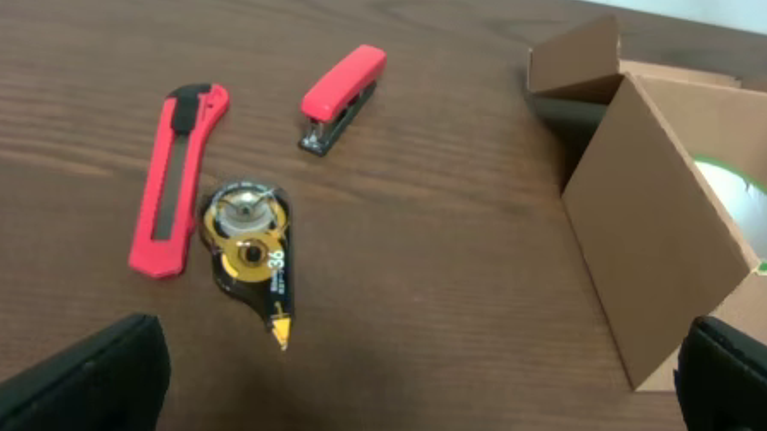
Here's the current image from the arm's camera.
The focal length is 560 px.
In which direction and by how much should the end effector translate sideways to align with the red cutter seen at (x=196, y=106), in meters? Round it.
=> left by 0.14 m
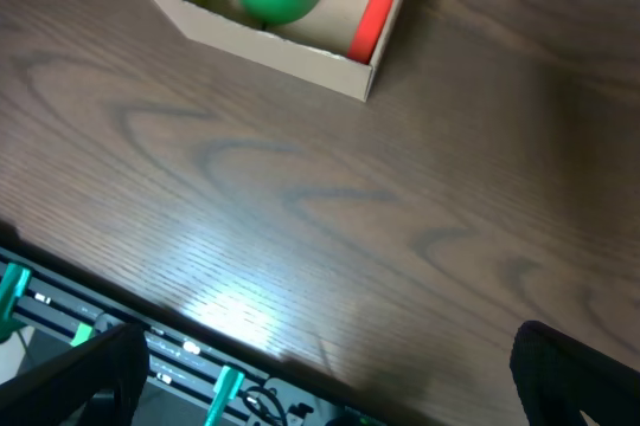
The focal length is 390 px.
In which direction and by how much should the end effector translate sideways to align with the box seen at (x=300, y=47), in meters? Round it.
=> left by 0.02 m
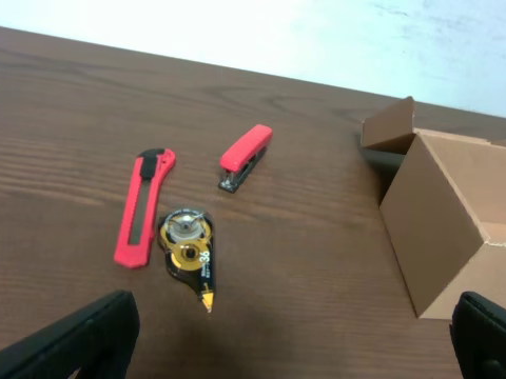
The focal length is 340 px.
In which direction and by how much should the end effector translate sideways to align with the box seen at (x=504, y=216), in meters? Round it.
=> right by 0.24 m
